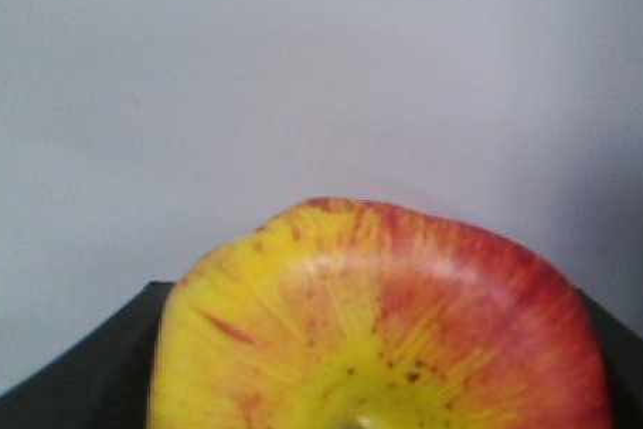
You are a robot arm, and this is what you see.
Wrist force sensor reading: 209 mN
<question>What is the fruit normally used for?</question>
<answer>It is normally eaten as food.</answer>
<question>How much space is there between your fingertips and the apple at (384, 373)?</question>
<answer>29 mm away.</answer>
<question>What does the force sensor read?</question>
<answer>209 mN</answer>
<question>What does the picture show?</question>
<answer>A close-up of a red and yellow apple between dark gripper fingers, against a plain pale grey background.</answer>
